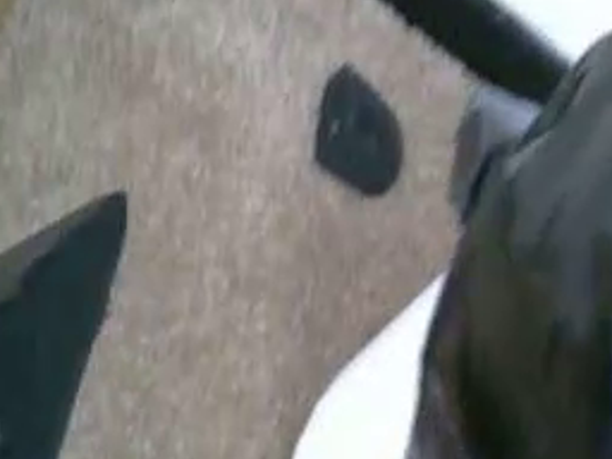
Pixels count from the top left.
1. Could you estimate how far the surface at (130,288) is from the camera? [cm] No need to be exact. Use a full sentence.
The surface at (130,288) appears at a camera distance of 41 centimetres.
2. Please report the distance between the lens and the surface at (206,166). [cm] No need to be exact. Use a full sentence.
The surface at (206,166) is at a depth of 45 centimetres.
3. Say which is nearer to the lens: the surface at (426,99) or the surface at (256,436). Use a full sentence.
Of the two, the surface at (426,99) and the surface at (256,436), the one nearest the camera is the surface at (256,436).
